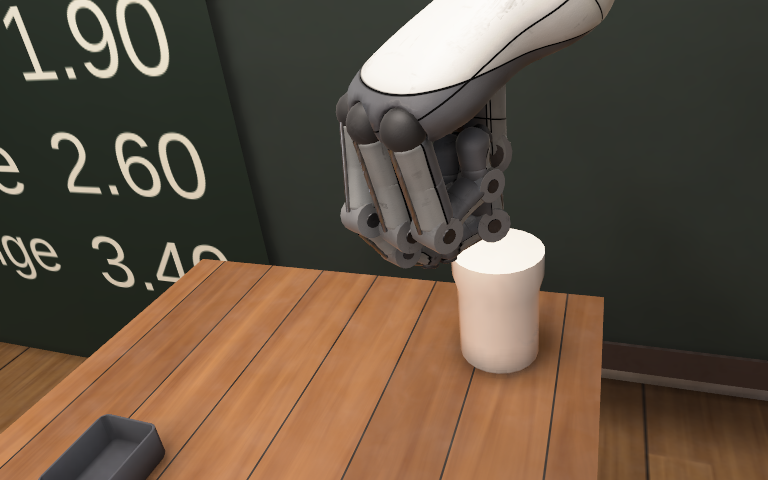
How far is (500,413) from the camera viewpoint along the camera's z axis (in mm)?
655

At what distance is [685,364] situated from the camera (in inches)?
53.39

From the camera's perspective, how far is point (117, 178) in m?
1.654

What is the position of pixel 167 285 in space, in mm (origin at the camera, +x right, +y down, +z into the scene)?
(-686, 144, 1811)

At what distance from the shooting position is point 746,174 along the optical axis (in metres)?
1.118

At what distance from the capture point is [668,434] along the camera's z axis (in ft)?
5.147

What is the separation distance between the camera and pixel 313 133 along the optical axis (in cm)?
140.1

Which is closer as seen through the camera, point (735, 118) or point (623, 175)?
point (735, 118)

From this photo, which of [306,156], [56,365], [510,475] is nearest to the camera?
[510,475]

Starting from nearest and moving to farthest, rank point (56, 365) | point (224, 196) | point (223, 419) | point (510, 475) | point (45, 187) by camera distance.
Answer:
point (510, 475), point (223, 419), point (224, 196), point (45, 187), point (56, 365)

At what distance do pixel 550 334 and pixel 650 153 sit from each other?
0.589m

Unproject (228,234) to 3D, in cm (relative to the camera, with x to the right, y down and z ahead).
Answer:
(-43.9, -1.6, 161.4)

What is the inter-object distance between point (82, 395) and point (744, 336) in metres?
1.319

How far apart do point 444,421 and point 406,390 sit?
0.069 m

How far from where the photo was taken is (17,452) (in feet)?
2.251

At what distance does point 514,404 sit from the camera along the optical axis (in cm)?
66.4

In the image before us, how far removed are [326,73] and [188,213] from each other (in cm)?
61.1

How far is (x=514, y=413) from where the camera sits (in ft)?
2.140

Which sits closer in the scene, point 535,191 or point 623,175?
point 623,175

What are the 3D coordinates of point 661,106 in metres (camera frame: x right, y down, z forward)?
(0.539, -0.259, 1.109)

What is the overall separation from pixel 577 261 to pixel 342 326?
2.353 feet

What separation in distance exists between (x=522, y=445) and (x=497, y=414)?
5.0 cm

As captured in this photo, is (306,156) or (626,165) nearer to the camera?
(626,165)
